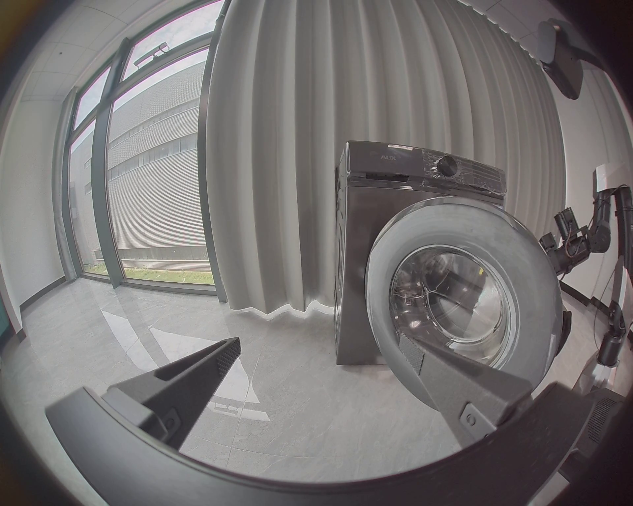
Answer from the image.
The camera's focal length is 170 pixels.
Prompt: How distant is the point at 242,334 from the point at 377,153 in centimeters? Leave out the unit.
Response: 101.4

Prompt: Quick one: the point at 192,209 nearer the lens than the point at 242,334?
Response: no

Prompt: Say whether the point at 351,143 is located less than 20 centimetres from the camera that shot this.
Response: no

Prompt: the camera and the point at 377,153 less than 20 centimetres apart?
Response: no

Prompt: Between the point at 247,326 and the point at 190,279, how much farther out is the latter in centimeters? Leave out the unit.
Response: 39.5

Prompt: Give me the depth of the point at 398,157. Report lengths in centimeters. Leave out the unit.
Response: 39.4

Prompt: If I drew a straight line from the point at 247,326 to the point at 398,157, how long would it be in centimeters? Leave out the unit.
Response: 105.7

